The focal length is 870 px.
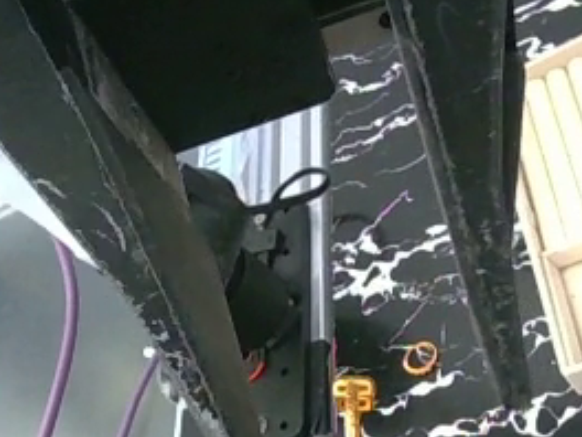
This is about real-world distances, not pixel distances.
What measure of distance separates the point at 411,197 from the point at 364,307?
8.8 centimetres

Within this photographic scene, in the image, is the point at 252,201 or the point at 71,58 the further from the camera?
the point at 252,201

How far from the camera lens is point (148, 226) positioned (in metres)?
0.143

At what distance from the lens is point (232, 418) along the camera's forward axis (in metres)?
0.151

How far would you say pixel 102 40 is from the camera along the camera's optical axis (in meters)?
0.150

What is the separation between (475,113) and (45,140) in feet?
0.213

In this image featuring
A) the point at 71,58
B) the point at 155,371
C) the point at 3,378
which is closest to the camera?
the point at 71,58

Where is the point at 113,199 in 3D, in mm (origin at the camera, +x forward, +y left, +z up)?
(139, 27, 3)

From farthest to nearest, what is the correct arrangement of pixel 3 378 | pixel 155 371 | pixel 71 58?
1. pixel 3 378
2. pixel 155 371
3. pixel 71 58

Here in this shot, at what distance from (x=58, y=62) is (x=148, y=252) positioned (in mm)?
31

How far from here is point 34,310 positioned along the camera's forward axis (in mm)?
819

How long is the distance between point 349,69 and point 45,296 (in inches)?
13.70

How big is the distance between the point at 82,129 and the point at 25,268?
76.9 cm

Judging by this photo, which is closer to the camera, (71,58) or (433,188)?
(71,58)

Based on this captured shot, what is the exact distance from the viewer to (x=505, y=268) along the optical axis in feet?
0.459

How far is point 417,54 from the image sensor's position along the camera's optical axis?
132 mm

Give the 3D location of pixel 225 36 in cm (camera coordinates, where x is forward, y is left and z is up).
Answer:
(16.0, 1.1, 3.2)

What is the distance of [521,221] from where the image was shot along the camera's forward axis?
1.669 feet

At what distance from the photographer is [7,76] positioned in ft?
0.429

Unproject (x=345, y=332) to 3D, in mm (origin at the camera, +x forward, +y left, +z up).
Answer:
(583, -37, -77)

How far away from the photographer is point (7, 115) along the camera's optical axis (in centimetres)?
13.3

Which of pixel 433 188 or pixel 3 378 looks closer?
pixel 433 188
